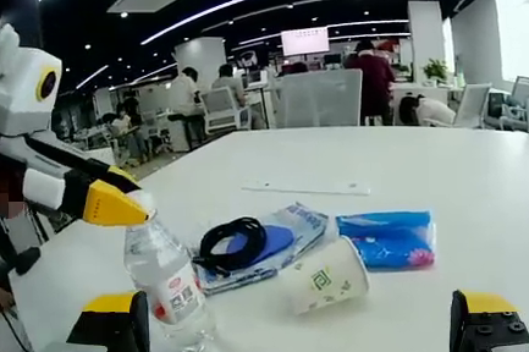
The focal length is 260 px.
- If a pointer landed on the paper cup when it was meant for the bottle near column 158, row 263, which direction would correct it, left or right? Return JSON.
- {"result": "left"}
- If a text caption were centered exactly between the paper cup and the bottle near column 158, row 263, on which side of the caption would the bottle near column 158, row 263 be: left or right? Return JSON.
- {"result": "left"}
